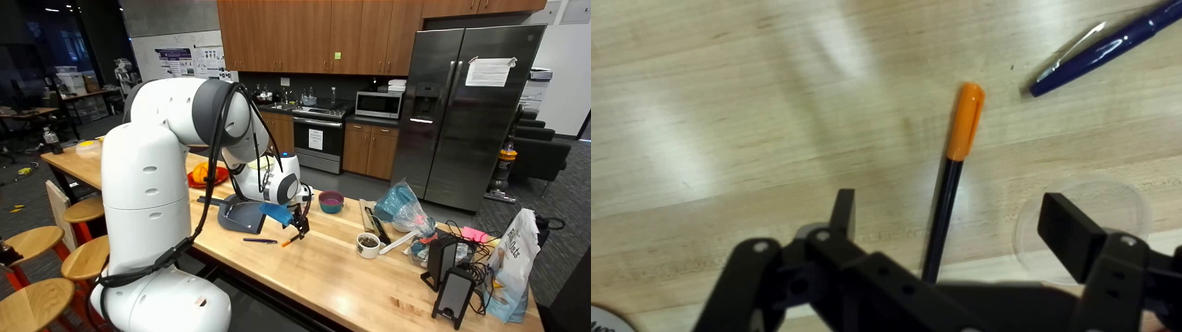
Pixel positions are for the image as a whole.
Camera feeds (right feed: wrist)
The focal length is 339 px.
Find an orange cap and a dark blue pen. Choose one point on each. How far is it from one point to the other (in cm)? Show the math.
Orange cap: at (967, 122), depth ≈ 17.8 cm
Dark blue pen: at (1093, 55), depth ≈ 16.2 cm
Gap across the image ≈ 6.4 cm
Depth gap = 17.8 − 16.2 = 1.6 cm
Distance = √(gap across the image² + depth gap²) = √(6.4² + 1.6²) = 6.6 cm
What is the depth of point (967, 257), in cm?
22.4
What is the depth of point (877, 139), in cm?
18.9
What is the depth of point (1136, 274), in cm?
9.0
